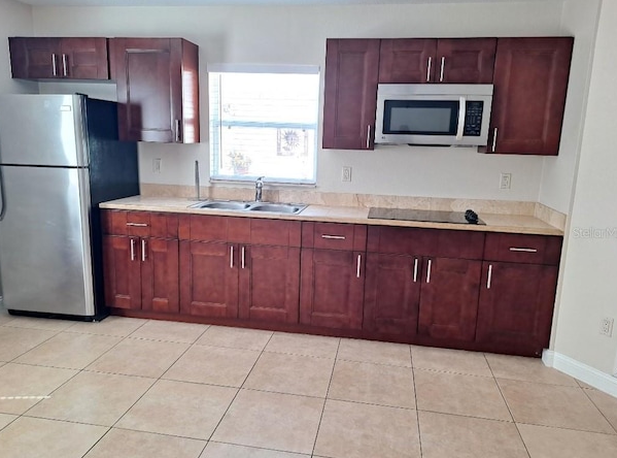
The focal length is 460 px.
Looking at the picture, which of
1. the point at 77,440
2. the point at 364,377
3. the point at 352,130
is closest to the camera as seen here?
the point at 77,440

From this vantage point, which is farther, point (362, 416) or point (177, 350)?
point (177, 350)

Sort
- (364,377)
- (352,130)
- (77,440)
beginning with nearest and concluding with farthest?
(77,440), (364,377), (352,130)

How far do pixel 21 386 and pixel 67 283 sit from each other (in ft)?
3.28

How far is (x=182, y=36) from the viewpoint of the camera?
145 inches

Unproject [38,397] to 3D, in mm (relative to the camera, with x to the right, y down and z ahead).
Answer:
(-1447, 903, 2447)

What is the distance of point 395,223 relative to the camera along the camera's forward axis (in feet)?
10.2

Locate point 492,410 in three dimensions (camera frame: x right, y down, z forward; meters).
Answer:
(0.99, 0.97, 2.49)

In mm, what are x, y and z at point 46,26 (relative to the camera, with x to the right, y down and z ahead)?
(-2166, -1675, 3803)

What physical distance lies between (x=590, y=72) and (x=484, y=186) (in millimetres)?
1036

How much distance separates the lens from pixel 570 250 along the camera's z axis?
2886mm

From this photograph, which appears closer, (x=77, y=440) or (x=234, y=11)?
(x=77, y=440)

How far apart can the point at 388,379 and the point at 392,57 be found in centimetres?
211

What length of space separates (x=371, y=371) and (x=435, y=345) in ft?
2.07

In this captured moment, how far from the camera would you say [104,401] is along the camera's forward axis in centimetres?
243

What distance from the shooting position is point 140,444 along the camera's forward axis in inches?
83.0

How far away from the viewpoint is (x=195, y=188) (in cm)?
389

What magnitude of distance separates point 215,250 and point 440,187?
69.7 inches

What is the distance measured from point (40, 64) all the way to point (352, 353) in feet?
10.5

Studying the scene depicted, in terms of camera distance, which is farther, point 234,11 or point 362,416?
point 234,11

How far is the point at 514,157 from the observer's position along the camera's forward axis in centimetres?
344

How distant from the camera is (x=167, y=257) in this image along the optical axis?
345cm

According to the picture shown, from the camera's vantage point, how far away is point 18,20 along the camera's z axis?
3647 mm
